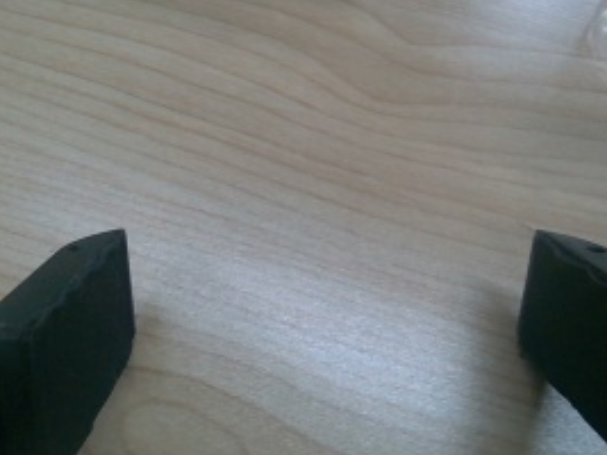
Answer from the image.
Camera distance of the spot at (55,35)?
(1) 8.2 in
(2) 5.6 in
2

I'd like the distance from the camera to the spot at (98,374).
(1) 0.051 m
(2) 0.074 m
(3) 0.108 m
2

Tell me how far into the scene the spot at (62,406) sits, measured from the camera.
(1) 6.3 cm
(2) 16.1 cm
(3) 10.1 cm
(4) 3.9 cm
1

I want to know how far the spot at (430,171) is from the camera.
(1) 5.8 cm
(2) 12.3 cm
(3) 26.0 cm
2

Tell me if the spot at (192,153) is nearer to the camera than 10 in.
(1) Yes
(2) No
1

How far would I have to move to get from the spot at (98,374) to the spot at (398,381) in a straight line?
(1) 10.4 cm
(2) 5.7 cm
2

